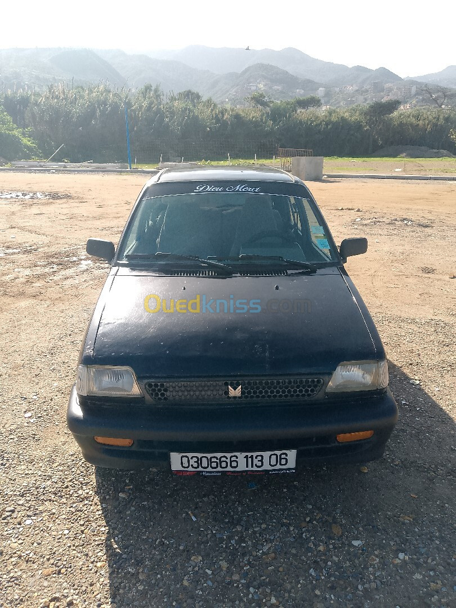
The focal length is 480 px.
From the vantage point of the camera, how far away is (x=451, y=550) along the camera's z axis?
239cm

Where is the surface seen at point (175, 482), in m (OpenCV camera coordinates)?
(-0.32, 1.08, 2.90)

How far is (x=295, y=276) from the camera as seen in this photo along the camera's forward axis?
3.20 metres

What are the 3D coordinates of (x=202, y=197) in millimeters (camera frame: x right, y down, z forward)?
(-202, -840, 3762)

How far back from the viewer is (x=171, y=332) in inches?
103

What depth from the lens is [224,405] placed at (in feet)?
8.05

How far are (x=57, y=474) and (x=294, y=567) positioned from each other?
1537mm

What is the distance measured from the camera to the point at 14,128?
47.2 meters

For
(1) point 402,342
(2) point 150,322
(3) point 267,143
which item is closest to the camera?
(2) point 150,322

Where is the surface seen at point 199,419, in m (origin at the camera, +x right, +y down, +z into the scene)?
(-0.14, 0.58, 2.39)

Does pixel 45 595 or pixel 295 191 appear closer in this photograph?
pixel 45 595

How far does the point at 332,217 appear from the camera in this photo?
1215 centimetres

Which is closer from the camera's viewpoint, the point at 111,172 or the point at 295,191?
the point at 295,191

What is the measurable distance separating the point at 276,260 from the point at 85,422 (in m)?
1.66

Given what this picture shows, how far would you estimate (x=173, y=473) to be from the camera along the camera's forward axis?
2508mm

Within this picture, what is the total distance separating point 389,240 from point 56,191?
13269 millimetres

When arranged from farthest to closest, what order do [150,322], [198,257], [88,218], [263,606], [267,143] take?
1. [267,143]
2. [88,218]
3. [198,257]
4. [150,322]
5. [263,606]

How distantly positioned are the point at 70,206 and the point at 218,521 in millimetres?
13113

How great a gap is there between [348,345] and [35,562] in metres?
1.92

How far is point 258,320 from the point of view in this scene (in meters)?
2.71

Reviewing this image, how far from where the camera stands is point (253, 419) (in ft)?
7.84

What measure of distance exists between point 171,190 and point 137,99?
181 ft

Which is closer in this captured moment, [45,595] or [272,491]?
[45,595]
